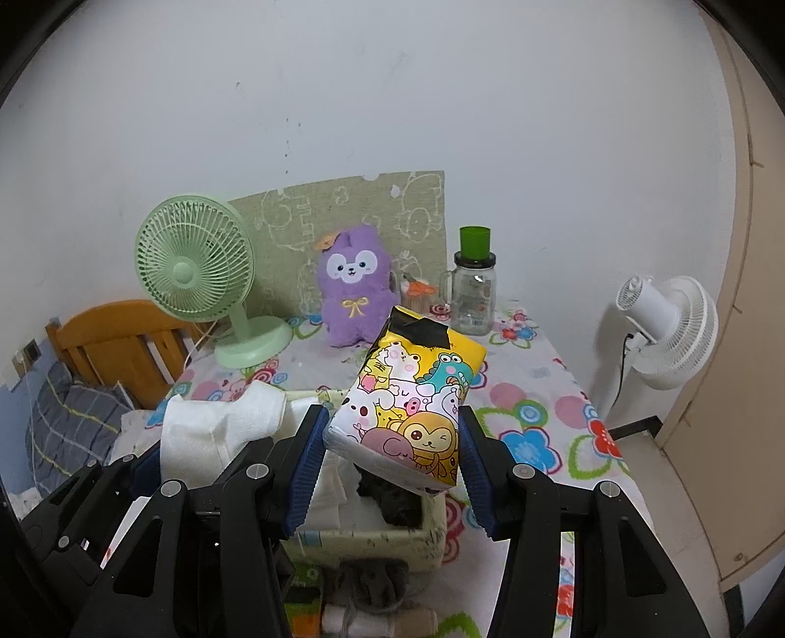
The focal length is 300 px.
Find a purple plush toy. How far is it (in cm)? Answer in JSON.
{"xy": [353, 275], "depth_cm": 51.3}
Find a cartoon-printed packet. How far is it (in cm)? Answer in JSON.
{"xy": [396, 421], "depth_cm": 10.4}
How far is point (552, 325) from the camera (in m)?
0.684
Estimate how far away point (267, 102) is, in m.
0.417
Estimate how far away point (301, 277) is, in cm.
61.9
